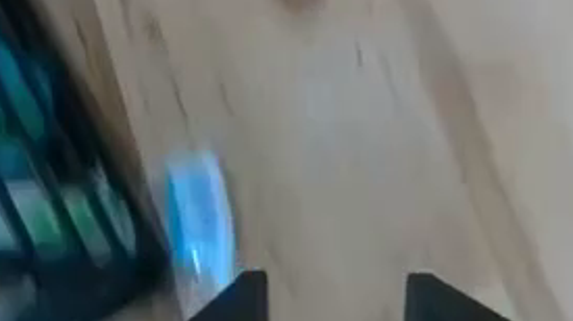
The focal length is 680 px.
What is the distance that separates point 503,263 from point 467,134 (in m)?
0.038

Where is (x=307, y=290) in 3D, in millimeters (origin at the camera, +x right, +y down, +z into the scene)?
(6, 38, 193)

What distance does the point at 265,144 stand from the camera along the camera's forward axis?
20.4 cm

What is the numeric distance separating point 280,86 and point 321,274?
0.190 ft

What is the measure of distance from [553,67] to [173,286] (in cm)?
12.6

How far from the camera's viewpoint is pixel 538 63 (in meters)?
0.194

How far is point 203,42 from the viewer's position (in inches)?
8.44

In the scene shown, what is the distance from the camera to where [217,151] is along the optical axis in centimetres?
20.7

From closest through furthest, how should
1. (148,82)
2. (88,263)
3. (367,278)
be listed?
(88,263)
(367,278)
(148,82)

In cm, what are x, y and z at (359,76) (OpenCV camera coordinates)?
(2.2, -2.5, 20.3)

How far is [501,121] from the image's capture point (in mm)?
193

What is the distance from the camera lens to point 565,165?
0.187 m

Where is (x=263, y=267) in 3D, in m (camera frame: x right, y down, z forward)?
(-0.007, 0.032, 0.197)

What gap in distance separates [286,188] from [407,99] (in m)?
0.044

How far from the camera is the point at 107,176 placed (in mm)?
200

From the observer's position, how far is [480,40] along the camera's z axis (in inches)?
7.82

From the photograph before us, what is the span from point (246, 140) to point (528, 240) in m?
0.086

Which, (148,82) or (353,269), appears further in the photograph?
(148,82)

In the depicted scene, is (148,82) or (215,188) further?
(148,82)

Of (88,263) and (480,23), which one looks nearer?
(88,263)

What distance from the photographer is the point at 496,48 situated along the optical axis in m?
0.197

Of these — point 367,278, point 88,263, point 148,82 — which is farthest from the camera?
point 148,82
